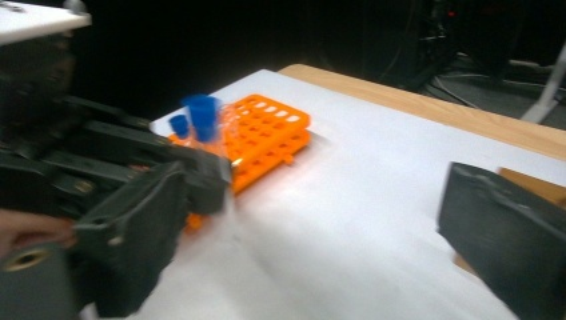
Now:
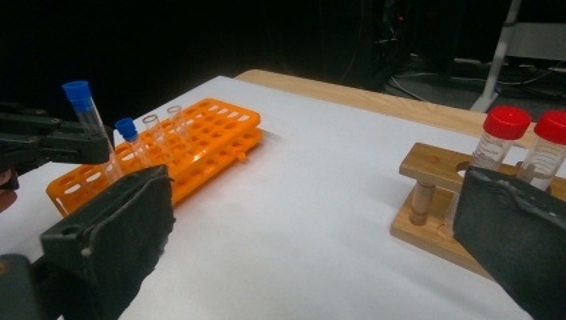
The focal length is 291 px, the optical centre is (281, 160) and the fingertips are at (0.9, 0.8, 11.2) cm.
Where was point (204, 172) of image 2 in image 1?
[250, 173]
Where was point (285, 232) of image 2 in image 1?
[334, 247]
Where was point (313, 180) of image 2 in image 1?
[364, 191]
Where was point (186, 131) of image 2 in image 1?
[233, 128]
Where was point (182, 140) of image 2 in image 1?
[229, 137]
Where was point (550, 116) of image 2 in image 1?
out of view
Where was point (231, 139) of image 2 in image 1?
[279, 140]
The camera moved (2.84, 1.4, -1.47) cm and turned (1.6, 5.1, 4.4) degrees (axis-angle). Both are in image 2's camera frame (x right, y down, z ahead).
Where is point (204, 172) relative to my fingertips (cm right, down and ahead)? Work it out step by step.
In image 1: (250, 173)
Lens distortion: small
Corrected for the turn = (250, 173) rotated by (-1.6, -5.1, -4.4) degrees = (225, 185)
Parallax in x = 225 - 204 = 21 px
Pixels from centre = 225 - 281 = -56 px
Depth = (focal length * move right - pixels from centre * move ahead) / parallax = (291 * 2.84 - (-56) * (-1.47)) / 21 = (826.44 - 82.32) / 21 = 744.12 / 21 = 35.4 cm
Right of the camera = (x - centre x) * depth / focal length = (204 - 281) * 35.4 / 291 = -9.4 cm
Down from the camera = (y - centre y) * depth / focal length = (172 - 160) * 35.4 / 291 = 1.5 cm
Offset = (right, down, depth) - fingertips = (-9.4, 1.5, 35.4) - (0.9, 0.8, 11.2) = (-10.3, 0.7, 24.2) cm
Between the fingers? no
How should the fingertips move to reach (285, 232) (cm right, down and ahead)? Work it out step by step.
In image 1: (334, 247)
Lens distortion: small
Corrected for the turn = (334, 247) rotated by (-1.6, -5.1, -4.4) degrees = (315, 251)
Parallax in x = 315 - 285 = 30 px
Pixels from centre = 315 - 281 = 34 px
Depth = (focal length * move right - pixels from centre * move ahead) / parallax = (291 * 2.84 - 34 * (-1.47)) / 30 = (826.44 - (-49.98)) / 30 = 876.42 / 30 = 29.2 cm
Right of the camera = (x - centre x) * depth / focal length = (285 - 281) * 29.2 / 291 = 0.4 cm
Down from the camera = (y - centre y) * depth / focal length = (232 - 160) * 29.2 / 291 = 7.2 cm
Offset = (right, down, depth) - fingertips = (0.4, 7.2, 29.2) - (0.9, 0.8, 11.2) = (-0.5, 6.4, 18.0) cm
Between the fingers? no
